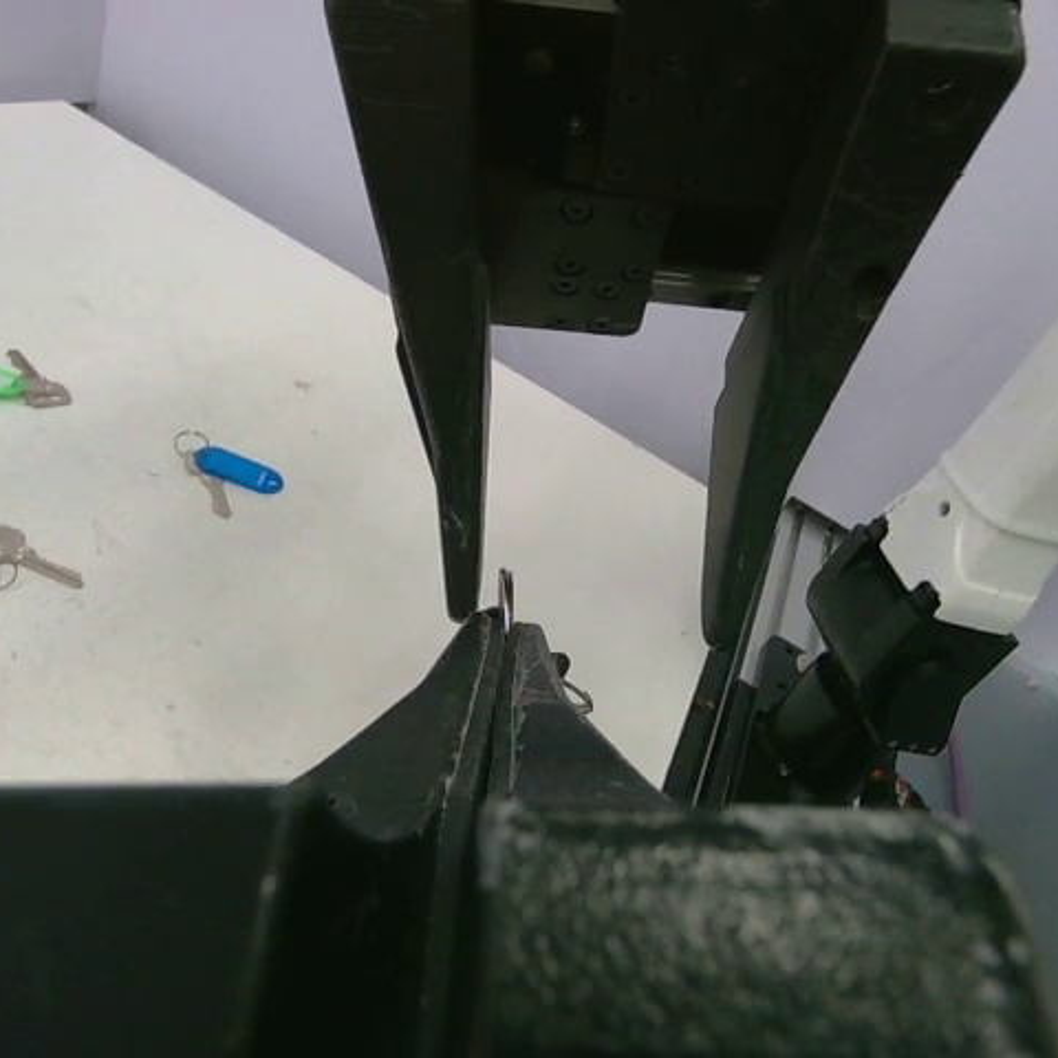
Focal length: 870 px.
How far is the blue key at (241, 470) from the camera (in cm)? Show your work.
True span ≈ 5.0 cm
Opposite edges: (197, 454), (284, 487)
Apparent span = √((284 − 197)² + (487 − 454)²) = 93 px
Distance = focal length × true span ÷ apparent span = 870 × 5.0 ÷ 93 = 46.8 cm
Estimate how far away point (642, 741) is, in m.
0.46
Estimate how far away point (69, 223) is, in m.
0.61
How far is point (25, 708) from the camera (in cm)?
33.5
